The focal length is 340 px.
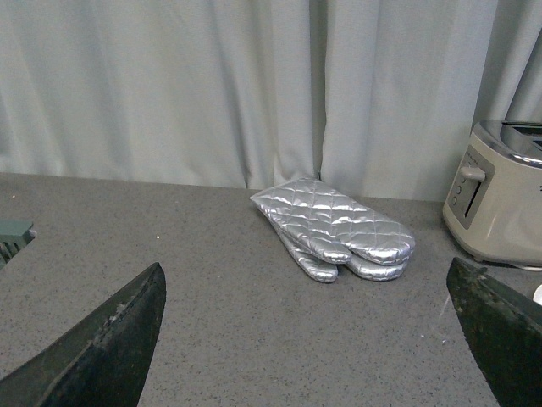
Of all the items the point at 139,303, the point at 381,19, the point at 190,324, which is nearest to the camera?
the point at 139,303

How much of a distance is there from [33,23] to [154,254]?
441 mm

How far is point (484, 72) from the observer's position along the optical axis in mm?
558

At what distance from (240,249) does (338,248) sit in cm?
16.3

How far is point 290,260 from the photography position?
53.1 cm

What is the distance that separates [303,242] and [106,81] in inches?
18.30

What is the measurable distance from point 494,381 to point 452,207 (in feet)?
1.815

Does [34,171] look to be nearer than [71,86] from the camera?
No

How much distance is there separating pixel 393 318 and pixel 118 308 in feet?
1.410

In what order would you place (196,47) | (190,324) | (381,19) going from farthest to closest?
1. (196,47)
2. (381,19)
3. (190,324)

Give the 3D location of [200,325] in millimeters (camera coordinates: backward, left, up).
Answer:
(-421, 88, -145)

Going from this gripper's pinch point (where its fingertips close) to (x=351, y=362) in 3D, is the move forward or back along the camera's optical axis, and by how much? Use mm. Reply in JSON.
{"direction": "forward", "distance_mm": 281}

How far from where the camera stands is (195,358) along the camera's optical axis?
0.382 metres

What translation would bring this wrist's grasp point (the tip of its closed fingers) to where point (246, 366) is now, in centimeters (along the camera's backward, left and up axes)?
(-27.3, 3.7, -15.8)

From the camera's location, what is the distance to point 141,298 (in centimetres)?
8.1

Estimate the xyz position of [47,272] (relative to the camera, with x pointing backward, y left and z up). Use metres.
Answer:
(-0.489, 0.325, -0.093)

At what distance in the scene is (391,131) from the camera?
2.018 feet

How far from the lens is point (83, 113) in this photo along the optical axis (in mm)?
648

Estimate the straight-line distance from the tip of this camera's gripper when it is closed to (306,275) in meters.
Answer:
0.414

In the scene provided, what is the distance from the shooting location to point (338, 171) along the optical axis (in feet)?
2.153

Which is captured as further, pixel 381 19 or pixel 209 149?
pixel 209 149

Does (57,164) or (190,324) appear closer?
(190,324)

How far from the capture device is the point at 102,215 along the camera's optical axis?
614 mm

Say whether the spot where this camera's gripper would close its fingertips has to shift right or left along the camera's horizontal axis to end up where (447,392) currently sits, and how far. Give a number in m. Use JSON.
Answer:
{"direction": "right", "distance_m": 0.178}

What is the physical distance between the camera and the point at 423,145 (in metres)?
0.620

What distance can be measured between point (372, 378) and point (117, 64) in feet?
2.052

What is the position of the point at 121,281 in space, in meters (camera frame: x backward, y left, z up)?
(-0.480, 0.213, -0.103)
